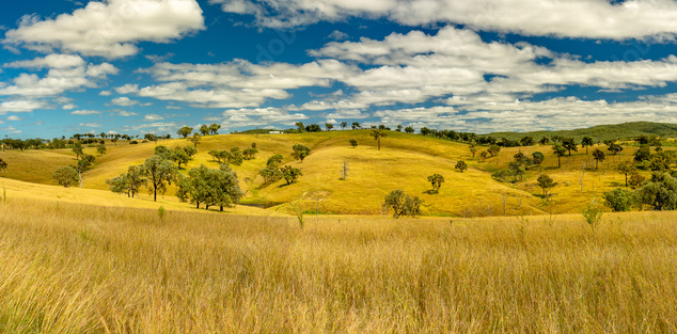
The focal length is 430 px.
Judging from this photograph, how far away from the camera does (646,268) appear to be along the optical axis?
20.6 ft

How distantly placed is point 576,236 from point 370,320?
820 centimetres

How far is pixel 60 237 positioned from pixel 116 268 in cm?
395

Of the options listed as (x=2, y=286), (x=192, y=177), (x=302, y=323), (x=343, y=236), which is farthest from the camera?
(x=192, y=177)

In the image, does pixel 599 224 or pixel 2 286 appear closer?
pixel 2 286

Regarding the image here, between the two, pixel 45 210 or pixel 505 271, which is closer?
pixel 505 271

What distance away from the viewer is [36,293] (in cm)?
516

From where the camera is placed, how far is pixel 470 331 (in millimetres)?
4000

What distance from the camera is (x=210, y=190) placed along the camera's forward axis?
64930 millimetres

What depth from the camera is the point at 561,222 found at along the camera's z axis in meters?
13.3

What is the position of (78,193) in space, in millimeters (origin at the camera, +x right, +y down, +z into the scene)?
(-27220, 2723, 47429)

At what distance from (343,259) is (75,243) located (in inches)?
222

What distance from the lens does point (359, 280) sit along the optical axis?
256 inches

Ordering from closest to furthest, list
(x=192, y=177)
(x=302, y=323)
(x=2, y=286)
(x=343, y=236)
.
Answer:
1. (x=302, y=323)
2. (x=2, y=286)
3. (x=343, y=236)
4. (x=192, y=177)

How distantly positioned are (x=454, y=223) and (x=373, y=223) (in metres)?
2.96

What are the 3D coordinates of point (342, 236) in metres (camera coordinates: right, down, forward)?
(0.16, 1.96, 12.33)

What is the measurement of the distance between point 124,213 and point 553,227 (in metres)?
16.5

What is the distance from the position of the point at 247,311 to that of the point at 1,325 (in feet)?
7.76

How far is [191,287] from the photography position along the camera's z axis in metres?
5.79

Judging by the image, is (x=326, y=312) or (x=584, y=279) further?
(x=584, y=279)

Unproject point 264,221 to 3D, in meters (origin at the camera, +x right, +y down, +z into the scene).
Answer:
(-2.75, 2.05, 16.71)

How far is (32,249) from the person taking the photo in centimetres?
779

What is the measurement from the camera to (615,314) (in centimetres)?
456
